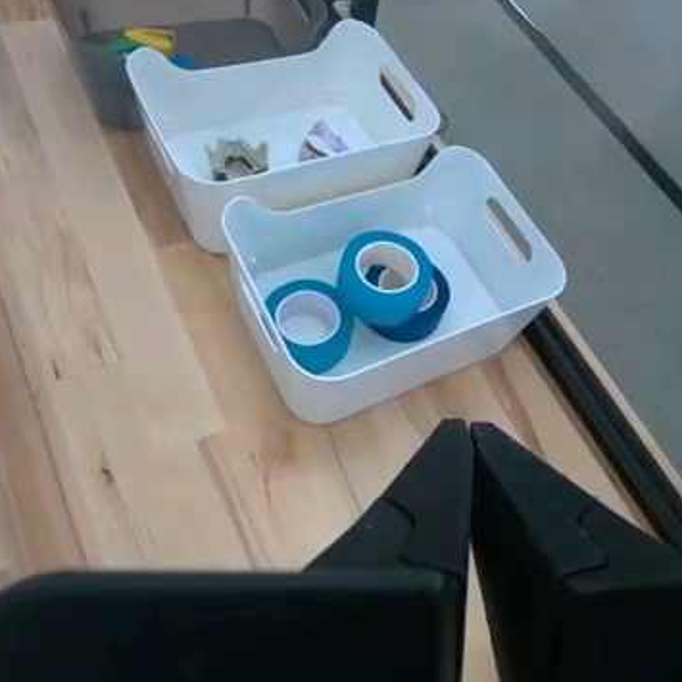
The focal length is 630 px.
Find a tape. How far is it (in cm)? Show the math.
Position in the image: (385, 306)
Edges: (361, 320), (403, 236)
Size in pixels = √((403 − 361)² + (320 − 236)²) = 94 px
Physical size ≈ 6.5 cm
Distance = focal length × physical size ÷ size in pixels = 630 × 6.5 ÷ 94 = 43.6 cm
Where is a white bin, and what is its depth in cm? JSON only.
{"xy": [342, 85], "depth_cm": 52.8}
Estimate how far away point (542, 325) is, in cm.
46.6
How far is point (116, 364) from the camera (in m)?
0.40
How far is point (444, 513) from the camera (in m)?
0.07
